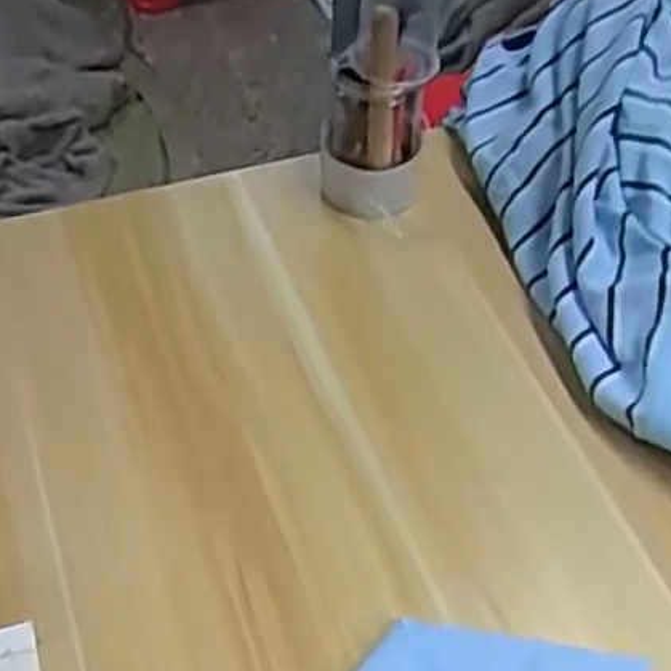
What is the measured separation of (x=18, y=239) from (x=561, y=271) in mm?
425

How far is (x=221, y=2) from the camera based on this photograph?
8.149 ft

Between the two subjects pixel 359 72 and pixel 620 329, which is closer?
pixel 620 329

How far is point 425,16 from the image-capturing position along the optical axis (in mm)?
785

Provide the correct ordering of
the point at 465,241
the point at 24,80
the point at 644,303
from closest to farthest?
the point at 644,303
the point at 465,241
the point at 24,80

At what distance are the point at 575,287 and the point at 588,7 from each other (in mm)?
254

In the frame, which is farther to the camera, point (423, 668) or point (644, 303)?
point (644, 303)

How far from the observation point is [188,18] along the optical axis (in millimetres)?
2432

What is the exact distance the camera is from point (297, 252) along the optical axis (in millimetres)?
907

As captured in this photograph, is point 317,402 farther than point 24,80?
No

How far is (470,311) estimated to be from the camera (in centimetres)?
78.2

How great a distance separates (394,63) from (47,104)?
135.6 cm

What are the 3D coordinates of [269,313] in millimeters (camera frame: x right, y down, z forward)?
(-51, -17, 795)

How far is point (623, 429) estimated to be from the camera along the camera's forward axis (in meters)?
0.698

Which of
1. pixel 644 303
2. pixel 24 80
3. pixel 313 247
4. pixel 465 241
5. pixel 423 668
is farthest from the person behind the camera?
pixel 24 80

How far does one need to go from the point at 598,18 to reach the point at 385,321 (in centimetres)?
28.4

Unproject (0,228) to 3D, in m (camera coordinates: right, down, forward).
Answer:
(-0.273, -0.087, 0.830)

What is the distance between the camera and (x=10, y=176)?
191.4 cm

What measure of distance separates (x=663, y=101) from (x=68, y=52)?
1.593 meters

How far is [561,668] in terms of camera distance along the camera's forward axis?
1.843 ft

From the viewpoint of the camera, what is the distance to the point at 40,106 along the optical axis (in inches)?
78.68

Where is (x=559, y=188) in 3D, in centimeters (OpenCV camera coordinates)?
(16.8, -10.9, 79.7)

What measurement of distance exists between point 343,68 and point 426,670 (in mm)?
473
